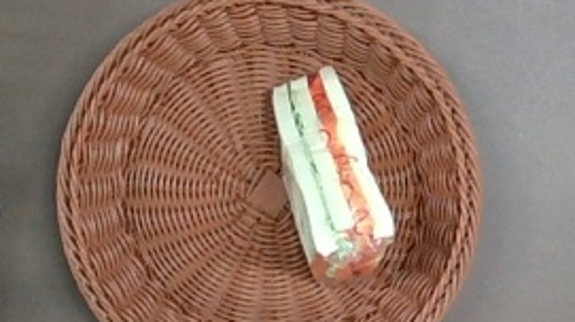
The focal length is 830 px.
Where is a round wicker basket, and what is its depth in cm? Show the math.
Location: (172, 248)
Edges: (56, 193), (482, 193)
Apparent size = 482 - 56 = 426 px
Actual size ≈ 29.3 cm
Distance from the camera = focal length × actual size / apparent size = 830 × 29.3 / 426 = 57.1 cm
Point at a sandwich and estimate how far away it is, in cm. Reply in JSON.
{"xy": [329, 172], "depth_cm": 52.4}
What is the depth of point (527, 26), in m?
0.604
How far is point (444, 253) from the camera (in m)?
0.584
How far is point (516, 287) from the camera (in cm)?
63.4
